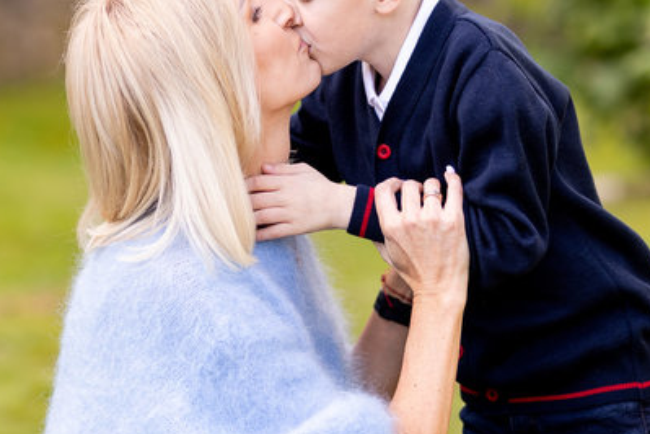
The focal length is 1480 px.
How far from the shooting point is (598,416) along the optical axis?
2.78 metres

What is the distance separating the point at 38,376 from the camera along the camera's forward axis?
598cm

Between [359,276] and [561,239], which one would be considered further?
[359,276]

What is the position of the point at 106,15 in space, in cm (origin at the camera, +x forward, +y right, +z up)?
(256, -38, 35)

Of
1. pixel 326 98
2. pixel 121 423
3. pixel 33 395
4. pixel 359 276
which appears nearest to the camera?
pixel 121 423

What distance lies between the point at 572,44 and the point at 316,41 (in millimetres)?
7359

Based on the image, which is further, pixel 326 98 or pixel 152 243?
pixel 326 98

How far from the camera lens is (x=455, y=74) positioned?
2634 mm

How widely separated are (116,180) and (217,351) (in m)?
0.39

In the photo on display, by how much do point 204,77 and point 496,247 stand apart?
58cm

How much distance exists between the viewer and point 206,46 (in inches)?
99.9

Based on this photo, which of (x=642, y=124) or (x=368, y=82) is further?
(x=642, y=124)

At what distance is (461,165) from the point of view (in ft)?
8.55

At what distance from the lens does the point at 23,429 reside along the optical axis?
5346 mm

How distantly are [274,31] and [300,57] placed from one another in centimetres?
7

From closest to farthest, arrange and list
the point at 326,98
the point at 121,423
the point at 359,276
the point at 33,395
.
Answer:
the point at 121,423 → the point at 326,98 → the point at 33,395 → the point at 359,276

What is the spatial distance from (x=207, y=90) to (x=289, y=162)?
470 millimetres

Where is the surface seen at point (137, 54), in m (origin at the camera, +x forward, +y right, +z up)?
(2.51, -0.32, 0.28)

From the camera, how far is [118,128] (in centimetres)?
254

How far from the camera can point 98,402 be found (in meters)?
2.49

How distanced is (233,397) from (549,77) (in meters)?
0.85

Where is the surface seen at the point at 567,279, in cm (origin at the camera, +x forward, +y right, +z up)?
(275, 45, -12)

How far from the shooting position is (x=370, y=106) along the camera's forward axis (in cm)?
285
